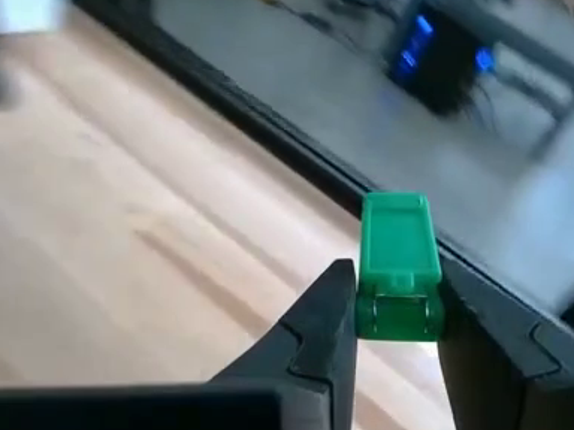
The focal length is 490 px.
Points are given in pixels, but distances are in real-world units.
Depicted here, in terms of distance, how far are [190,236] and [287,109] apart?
1960mm

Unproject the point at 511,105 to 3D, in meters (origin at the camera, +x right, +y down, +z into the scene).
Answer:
(1.380, -0.675, 2.792)

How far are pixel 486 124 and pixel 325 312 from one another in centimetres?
296.3

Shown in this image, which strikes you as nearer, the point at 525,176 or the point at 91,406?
the point at 91,406

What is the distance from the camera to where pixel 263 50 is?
2570 mm

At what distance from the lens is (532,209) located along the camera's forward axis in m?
2.255

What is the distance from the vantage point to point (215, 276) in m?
0.295

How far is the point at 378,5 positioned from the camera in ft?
11.017

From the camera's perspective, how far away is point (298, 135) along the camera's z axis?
0.402 meters

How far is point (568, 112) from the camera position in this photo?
100.23 inches

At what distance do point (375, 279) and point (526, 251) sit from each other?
7.066ft

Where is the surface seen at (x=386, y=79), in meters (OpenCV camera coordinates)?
(0.596, -0.808, 2.810)

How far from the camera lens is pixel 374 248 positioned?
101 mm

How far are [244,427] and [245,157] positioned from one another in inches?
14.01

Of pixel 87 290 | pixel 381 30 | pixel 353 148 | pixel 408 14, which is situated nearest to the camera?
pixel 87 290

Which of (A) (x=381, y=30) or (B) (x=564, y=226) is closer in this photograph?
(B) (x=564, y=226)

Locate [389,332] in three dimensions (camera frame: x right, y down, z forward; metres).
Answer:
(0.020, 0.023, 0.094)

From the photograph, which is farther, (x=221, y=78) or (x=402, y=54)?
(x=402, y=54)

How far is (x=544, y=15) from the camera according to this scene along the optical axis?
270.2 centimetres

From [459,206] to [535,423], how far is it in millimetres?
2156

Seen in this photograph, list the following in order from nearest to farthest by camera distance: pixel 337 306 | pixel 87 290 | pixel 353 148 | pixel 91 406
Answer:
pixel 91 406 → pixel 337 306 → pixel 87 290 → pixel 353 148

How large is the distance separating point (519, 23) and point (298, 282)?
301.4cm

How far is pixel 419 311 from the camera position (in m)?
0.092
